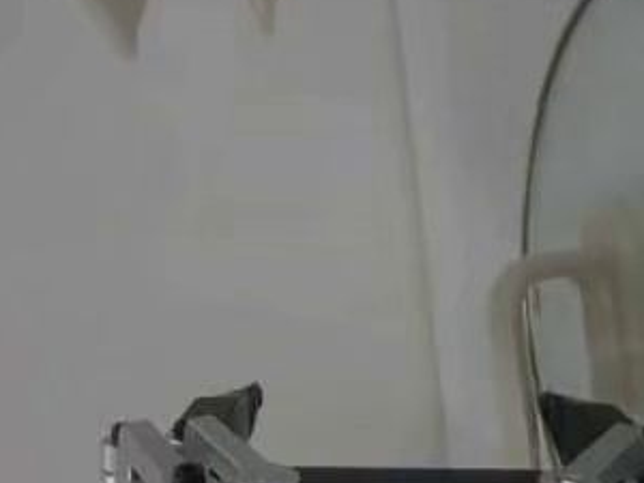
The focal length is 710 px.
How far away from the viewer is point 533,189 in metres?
0.338

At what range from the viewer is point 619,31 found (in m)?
0.244

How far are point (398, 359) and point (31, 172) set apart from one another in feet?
1.104

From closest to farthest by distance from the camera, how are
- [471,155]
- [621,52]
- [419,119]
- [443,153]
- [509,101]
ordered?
[621,52]
[509,101]
[471,155]
[443,153]
[419,119]

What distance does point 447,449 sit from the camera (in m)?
0.594

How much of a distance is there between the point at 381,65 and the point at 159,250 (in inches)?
9.44

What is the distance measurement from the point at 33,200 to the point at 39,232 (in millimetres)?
26

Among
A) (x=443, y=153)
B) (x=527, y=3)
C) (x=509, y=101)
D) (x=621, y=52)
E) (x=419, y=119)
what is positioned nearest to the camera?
(x=621, y=52)

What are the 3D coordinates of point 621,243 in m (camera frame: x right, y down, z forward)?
(0.089, 0.001, 0.202)

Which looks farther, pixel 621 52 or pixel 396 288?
pixel 396 288

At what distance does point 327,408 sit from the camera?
1.950ft

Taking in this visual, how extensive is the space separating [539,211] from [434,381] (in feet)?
0.964

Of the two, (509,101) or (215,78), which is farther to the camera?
(215,78)

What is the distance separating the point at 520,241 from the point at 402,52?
0.836 feet

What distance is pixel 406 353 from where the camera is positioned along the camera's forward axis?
1.954 ft

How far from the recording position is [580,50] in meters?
0.272

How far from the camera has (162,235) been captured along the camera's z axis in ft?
1.934

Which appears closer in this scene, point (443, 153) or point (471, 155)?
point (471, 155)

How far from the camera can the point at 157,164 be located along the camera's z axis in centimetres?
59.0

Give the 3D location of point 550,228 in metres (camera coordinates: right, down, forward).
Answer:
(0.108, -0.006, 0.324)

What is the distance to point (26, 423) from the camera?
585 millimetres

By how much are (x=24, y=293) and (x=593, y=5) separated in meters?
0.489

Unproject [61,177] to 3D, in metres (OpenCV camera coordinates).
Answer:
(-0.209, -0.052, 0.587)
